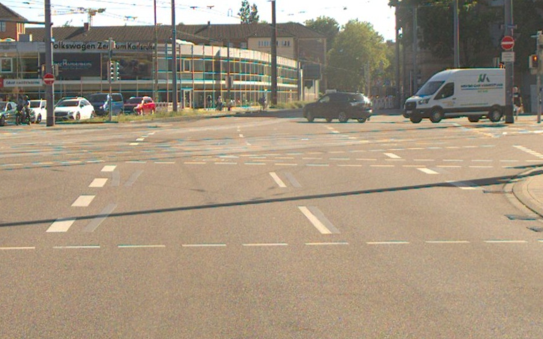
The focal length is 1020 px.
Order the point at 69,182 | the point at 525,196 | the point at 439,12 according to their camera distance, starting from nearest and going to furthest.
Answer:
the point at 525,196
the point at 69,182
the point at 439,12

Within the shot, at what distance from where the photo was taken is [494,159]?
24708 millimetres

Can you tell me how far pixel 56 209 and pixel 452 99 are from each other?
41055mm

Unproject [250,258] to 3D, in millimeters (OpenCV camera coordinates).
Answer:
(-213, 843, 10262)

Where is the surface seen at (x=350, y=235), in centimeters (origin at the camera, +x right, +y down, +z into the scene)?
(92, 73, 1214)

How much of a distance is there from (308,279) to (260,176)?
11.0 m

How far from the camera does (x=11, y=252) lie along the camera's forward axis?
34.1 feet

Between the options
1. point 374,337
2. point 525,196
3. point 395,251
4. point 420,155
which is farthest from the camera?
point 420,155

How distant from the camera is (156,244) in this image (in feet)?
36.5

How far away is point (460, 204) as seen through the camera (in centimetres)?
1572

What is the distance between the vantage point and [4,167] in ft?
70.5

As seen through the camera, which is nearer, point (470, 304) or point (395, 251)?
point (470, 304)

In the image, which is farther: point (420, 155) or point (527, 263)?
point (420, 155)

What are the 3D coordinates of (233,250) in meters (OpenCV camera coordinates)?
(-0.41, 0.82, 10.90)

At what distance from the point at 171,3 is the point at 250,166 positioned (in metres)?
55.2

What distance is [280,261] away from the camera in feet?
32.9

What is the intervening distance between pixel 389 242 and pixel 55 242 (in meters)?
3.72

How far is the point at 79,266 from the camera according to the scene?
377 inches

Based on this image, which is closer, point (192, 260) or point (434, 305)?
point (434, 305)

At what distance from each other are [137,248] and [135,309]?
3.23 m

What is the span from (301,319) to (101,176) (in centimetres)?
1277

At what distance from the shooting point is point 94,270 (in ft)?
30.8

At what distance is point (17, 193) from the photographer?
16747 mm
